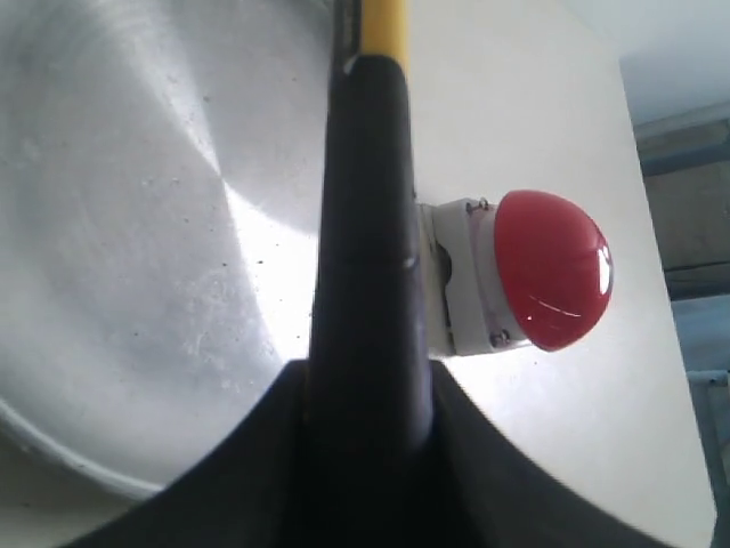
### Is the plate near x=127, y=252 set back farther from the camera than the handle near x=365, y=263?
Yes.

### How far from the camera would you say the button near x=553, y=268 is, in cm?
28.7

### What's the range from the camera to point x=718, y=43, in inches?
36.0

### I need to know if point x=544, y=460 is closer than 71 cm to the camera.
Yes.

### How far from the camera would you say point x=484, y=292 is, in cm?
29.5

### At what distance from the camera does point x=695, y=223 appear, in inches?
110.3

